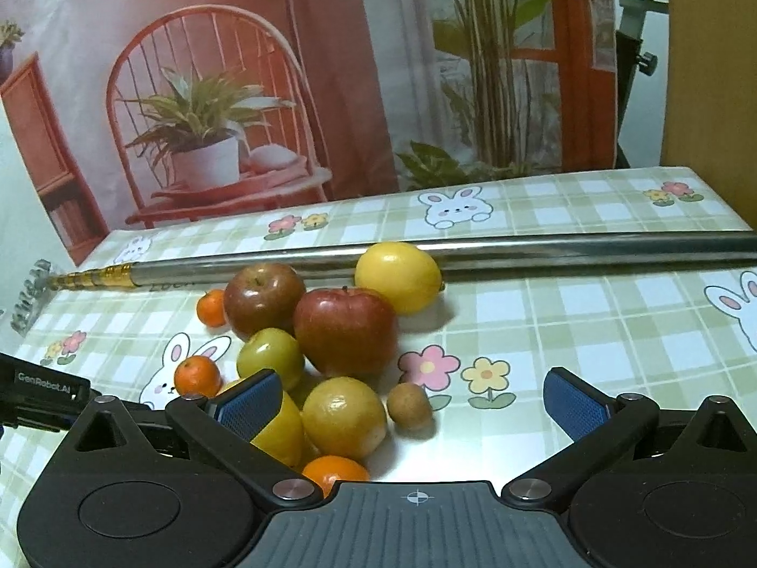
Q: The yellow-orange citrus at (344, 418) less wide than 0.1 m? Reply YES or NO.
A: YES
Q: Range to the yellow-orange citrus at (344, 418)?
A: 8 in
